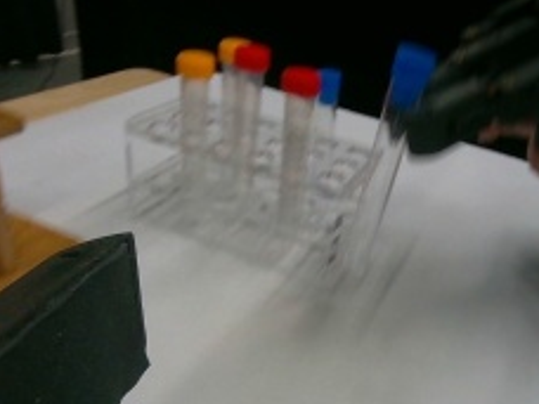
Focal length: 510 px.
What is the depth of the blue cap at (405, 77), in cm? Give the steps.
Physical size ≈ 2.6 cm
Opposite edges: (392, 105), (422, 46)
Size in the image = sqrt((422 - 392)^2 + (105 - 46)^2) = 66 px
Distance = focal length * physical size / size in the image = 510 * 2.6 / 66 = 20.1 cm
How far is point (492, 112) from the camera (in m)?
0.220
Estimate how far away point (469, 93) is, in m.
0.214
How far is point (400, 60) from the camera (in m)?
0.209
